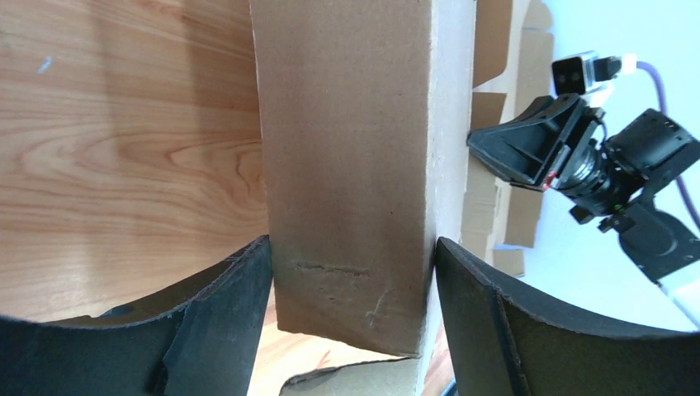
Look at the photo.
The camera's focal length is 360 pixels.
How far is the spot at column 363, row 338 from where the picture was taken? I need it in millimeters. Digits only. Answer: 131
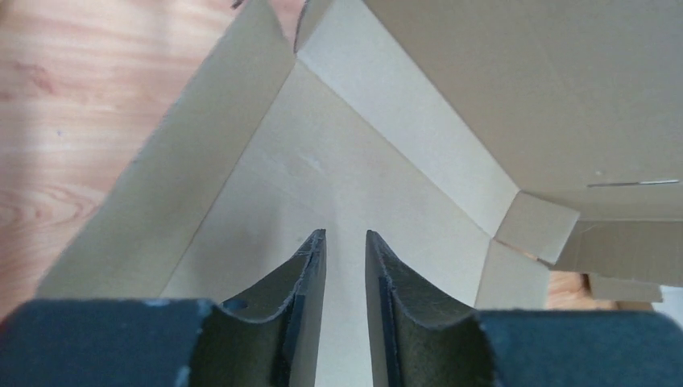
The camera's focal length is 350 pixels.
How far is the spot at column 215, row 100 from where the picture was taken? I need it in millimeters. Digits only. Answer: 162
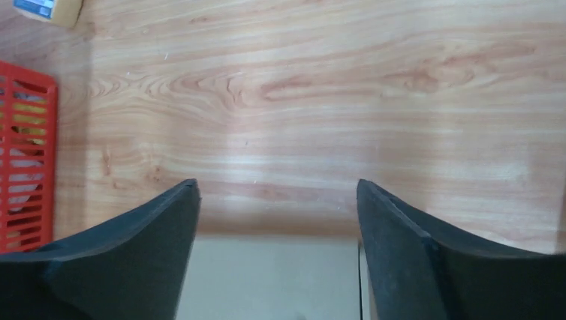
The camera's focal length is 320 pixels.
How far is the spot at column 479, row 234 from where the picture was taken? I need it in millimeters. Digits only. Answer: 231
